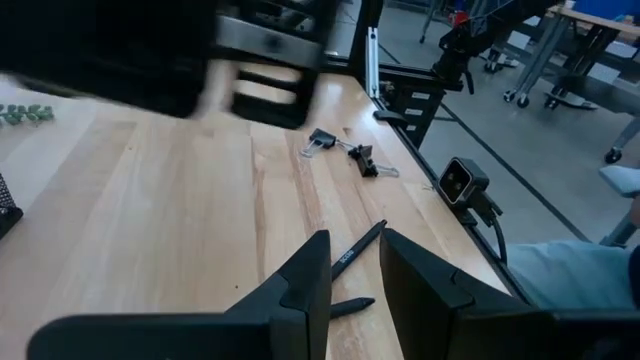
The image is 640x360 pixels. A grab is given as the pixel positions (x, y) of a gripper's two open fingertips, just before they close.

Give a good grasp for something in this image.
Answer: [[343, 162], [384, 163]]

